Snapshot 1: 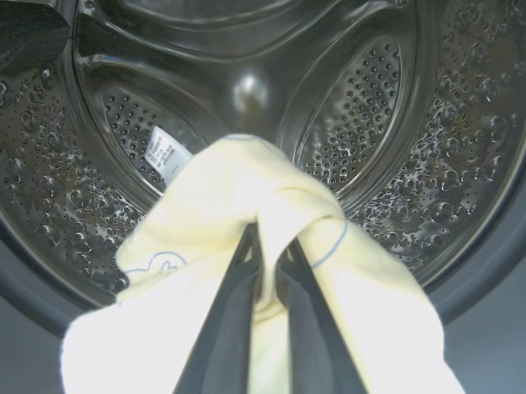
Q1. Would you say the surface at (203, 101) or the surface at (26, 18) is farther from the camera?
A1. surface at (203, 101)

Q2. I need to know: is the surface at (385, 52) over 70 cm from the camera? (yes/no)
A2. no

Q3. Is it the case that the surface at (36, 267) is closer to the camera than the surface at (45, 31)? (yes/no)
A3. yes

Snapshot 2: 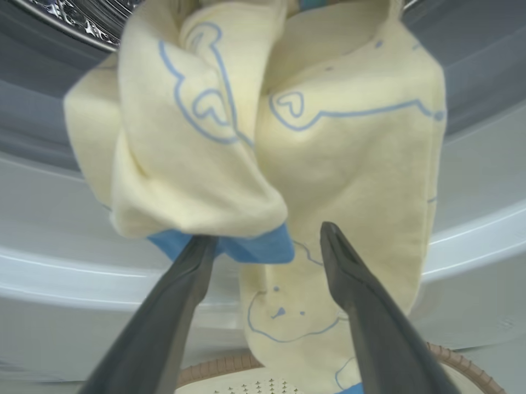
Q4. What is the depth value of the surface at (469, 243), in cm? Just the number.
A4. 13.8

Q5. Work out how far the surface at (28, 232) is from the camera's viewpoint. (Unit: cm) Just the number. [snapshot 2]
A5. 13.8

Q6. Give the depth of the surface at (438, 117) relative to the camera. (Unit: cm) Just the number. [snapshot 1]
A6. 32.0

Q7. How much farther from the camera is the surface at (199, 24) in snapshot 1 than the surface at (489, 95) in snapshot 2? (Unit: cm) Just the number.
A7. 24.5

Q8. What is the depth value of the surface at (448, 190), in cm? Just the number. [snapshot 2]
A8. 13.4

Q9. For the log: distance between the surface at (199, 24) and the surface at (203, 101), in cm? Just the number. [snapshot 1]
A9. 9.5

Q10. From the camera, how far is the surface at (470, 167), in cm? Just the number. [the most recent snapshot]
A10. 12.4

